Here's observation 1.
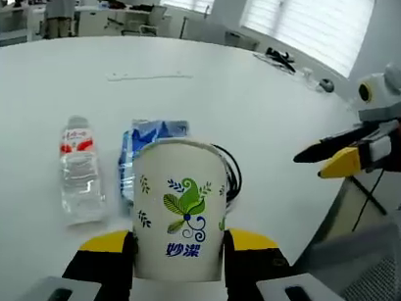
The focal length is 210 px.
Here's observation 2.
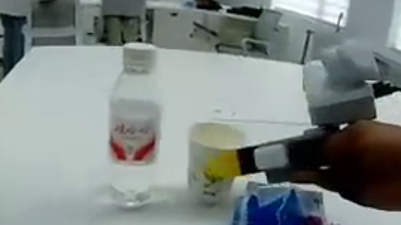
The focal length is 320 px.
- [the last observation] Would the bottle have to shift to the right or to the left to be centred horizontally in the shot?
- right
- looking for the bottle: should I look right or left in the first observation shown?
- left
